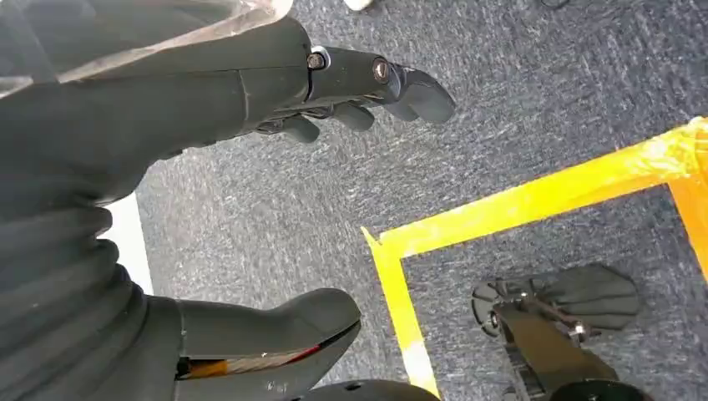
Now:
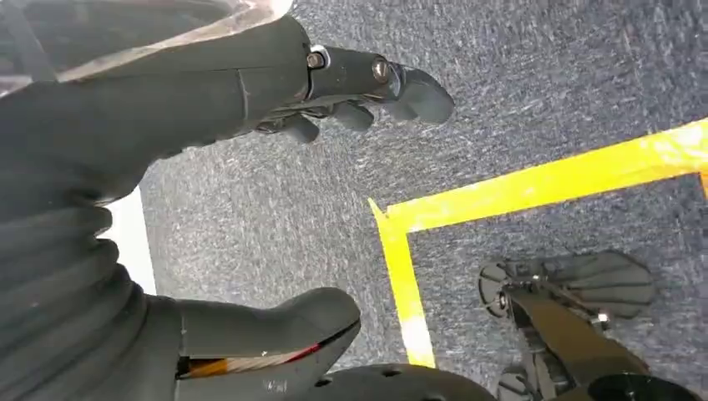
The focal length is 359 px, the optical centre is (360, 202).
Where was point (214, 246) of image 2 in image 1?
[216, 283]
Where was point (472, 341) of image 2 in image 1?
[472, 362]
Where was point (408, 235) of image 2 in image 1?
[402, 260]
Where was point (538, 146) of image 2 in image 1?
[516, 167]
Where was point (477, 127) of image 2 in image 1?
[458, 153]
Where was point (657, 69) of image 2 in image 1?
[617, 90]
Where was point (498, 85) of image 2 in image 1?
[474, 112]
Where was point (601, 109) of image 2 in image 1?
[570, 129]
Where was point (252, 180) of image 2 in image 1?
[250, 215]
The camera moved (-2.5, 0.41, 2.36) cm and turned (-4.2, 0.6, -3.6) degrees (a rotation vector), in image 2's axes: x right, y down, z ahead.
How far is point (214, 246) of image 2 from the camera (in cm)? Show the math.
Match in image 1: (216, 283)
Lens distortion: small
With the camera's turn undone = (216, 283) rotated by (4.2, -0.6, 3.6) degrees = (210, 247)
Disparity in x = 210 - 214 = -4 px, too small to triangulate
Depth by eye: about 111.3 cm
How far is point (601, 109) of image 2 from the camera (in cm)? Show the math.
Match in image 1: (570, 129)
Lens distortion: small
With the camera's turn undone = (570, 129) rotated by (4.2, -0.6, 3.6) degrees = (573, 115)
Disparity in x = 573 - 601 = -28 px
Pixels from centre = 573 - 360 = 213 px
Depth = (focal length * move right - pixels from centre * move ahead) / disparity = (359 * (-2.5) - 213 * 2.36) / (-28) = (-897.5 - 502.68) / (-28) = -1400.18 / (-28) = 50.0 cm
